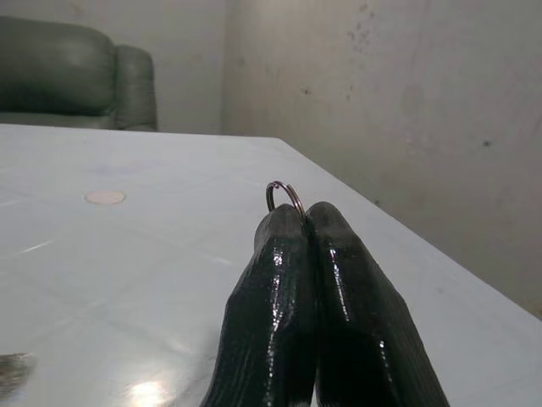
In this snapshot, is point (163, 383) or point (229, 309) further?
point (163, 383)

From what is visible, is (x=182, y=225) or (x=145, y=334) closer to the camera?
(x=145, y=334)

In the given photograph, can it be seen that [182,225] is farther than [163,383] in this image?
Yes

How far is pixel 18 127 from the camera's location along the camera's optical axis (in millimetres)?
870

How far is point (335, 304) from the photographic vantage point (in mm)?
63

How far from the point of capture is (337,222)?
0.084 meters

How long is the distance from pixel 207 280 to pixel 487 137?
0.453 m

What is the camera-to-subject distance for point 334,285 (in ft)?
0.214

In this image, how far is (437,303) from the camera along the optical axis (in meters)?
0.325

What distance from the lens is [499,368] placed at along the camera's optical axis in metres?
0.258

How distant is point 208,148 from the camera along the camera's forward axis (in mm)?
827

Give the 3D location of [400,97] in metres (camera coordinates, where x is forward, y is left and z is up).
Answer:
(0.675, -0.257, 0.203)

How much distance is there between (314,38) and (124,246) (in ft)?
2.602

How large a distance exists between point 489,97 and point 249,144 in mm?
501

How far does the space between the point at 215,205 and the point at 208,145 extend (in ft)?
1.344

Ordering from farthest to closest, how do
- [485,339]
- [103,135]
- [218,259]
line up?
[103,135] → [218,259] → [485,339]

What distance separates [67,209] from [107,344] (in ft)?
0.772

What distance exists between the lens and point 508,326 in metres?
0.306

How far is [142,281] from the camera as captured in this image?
0.304 m

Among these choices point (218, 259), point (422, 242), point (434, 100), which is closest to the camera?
point (218, 259)

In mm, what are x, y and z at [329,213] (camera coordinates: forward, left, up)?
(91, -16, -3)

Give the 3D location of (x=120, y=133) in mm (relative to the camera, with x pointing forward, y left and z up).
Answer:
(879, 386, 171)

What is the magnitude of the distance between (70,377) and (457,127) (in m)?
0.589
